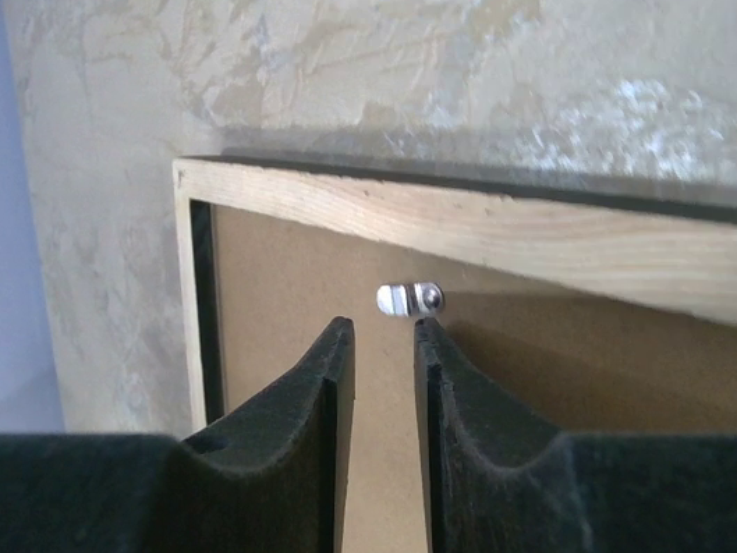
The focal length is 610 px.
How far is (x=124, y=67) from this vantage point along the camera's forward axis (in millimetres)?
323

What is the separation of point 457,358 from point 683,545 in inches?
3.26

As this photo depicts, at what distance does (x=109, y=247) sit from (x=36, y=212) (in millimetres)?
203

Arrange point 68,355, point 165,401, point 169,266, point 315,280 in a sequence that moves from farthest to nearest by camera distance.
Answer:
point 68,355 → point 165,401 → point 169,266 → point 315,280

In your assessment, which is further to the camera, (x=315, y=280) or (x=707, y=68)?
(x=315, y=280)

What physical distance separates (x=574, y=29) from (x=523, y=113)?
20mm

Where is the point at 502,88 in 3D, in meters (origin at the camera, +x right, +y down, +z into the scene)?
(0.031, -0.043, 0.137)

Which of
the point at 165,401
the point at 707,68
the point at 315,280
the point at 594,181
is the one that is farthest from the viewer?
the point at 165,401

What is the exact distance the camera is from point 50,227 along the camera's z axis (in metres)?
0.514

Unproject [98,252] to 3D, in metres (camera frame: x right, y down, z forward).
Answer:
(-0.183, -0.016, 0.416)

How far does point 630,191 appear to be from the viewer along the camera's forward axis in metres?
0.117

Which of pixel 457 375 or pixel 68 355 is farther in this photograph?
pixel 68 355

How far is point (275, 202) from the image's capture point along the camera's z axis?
183 millimetres

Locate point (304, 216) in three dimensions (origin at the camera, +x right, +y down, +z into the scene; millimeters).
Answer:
(-18, -17, 173)

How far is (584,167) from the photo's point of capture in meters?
0.124

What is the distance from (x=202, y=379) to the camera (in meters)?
0.253

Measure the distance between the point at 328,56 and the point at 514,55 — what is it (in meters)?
0.071

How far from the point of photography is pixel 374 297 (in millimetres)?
170

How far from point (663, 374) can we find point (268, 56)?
16.6cm

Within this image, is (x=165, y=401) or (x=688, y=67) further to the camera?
(x=165, y=401)

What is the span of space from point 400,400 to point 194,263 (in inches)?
4.43

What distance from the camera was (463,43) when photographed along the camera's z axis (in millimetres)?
144

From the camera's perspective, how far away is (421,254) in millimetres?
152
